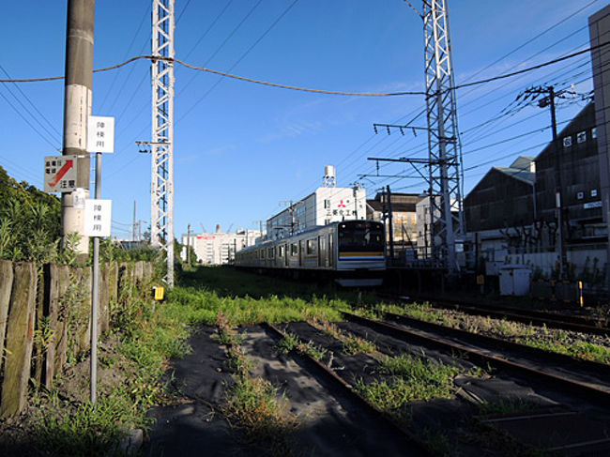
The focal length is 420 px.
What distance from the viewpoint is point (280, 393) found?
15.9 feet

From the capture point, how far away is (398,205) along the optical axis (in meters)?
76.4

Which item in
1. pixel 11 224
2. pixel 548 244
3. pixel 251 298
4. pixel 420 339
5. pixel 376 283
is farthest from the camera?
pixel 548 244

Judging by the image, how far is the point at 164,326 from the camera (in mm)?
8469

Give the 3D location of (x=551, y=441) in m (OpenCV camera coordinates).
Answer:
(1.97, 1.70, 3.33)

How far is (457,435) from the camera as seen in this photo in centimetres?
357

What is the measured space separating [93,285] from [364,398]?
9.74 ft

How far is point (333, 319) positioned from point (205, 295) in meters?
4.83

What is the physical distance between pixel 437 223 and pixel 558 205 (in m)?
34.7

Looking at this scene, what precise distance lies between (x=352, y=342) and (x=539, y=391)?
9.69 ft

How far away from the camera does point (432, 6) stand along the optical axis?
19734 millimetres

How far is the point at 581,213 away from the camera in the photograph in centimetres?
3175

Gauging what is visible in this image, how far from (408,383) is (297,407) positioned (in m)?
1.43

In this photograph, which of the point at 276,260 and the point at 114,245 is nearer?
the point at 114,245

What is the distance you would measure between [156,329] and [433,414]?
5.36m

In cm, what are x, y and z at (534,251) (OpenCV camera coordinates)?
(1043, 102, 1895)

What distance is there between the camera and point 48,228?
19.3 ft

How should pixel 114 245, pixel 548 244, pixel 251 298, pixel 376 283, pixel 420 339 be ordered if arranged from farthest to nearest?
pixel 548 244 > pixel 376 283 > pixel 251 298 > pixel 114 245 > pixel 420 339

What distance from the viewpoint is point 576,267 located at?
1602 centimetres

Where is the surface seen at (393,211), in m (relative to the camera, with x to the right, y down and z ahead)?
(15.09, -2.87, 70.94)

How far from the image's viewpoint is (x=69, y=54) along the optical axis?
18.9ft

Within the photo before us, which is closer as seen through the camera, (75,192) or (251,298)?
(75,192)

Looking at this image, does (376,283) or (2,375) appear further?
(376,283)
